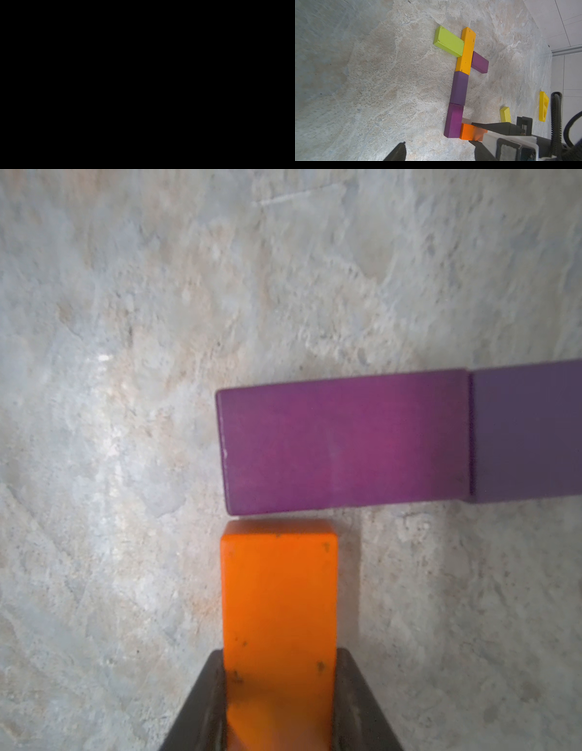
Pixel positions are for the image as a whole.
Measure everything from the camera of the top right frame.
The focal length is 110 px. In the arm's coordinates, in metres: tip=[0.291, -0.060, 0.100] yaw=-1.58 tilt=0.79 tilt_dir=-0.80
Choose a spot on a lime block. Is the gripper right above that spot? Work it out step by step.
Lime block: at (448, 41)
Where the gripper would land: (407, 123)
Gap right in the image ≈ 0.066 m
Gap up in the image ≈ 0.128 m
Image right, in the arm's axes = (cos(yaw), sin(yaw)) = (cos(-1.58), sin(-1.58)) = (-0.009, -1.000)
Image up, in the arm's axes = (-sin(yaw), cos(yaw)) = (1.000, -0.009)
Move = gap right × image right + gap up × image up = 0.066 × (-0.009, -1.000) + 0.128 × (1.000, -0.009) = (0.127, -0.067) m
Goal = tip + move = (0.291, -0.060) + (0.127, -0.067) = (0.418, -0.127) m
Distance to move = √(0.127² + (-0.067)²) = 0.144 m
Lined up (within 0.02 m)? 0.144 ≥ 0.02, so no
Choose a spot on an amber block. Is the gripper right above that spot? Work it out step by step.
Amber block: at (466, 51)
Where the gripper would land: (407, 123)
Gap right in the image ≈ 0.111 m
Gap up in the image ≈ 0.120 m
Image right, in the arm's axes = (cos(yaw), sin(yaw)) = (cos(-1.58), sin(-1.58)) = (-0.009, -1.000)
Image up, in the arm's axes = (-sin(yaw), cos(yaw)) = (1.000, -0.009)
Move = gap right × image right + gap up × image up = 0.111 × (-0.009, -1.000) + 0.120 × (1.000, -0.009) = (0.119, -0.112) m
Goal = tip + move = (0.291, -0.060) + (0.119, -0.112) = (0.410, -0.172) m
Distance to move = √(0.119² + (-0.112)²) = 0.163 m
Lined up (within 0.02 m)? 0.163 ≥ 0.02, so no
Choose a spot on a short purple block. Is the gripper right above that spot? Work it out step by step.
Short purple block: at (479, 62)
Where the gripper would land: (407, 123)
Gap right in the image ≈ 0.155 m
Gap up in the image ≈ 0.104 m
Image right, in the arm's axes = (cos(yaw), sin(yaw)) = (cos(-1.58), sin(-1.58)) = (-0.009, -1.000)
Image up, in the arm's axes = (-sin(yaw), cos(yaw)) = (1.000, -0.009)
Move = gap right × image right + gap up × image up = 0.155 × (-0.009, -1.000) + 0.104 × (1.000, -0.009) = (0.103, -0.156) m
Goal = tip + move = (0.291, -0.060) + (0.103, -0.156) = (0.394, -0.216) m
Distance to move = √(0.103² + (-0.156)²) = 0.187 m
Lined up (within 0.02 m)? 0.187 ≥ 0.02, so no
